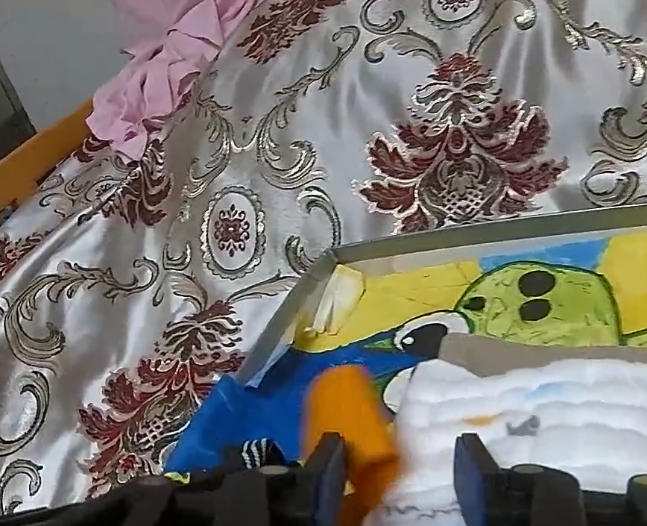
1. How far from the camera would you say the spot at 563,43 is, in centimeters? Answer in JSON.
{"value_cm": 38.9}
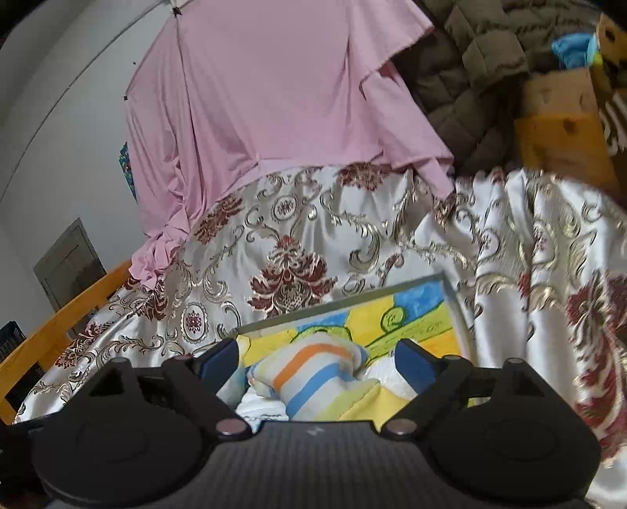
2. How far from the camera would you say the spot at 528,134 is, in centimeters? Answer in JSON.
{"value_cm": 38.5}
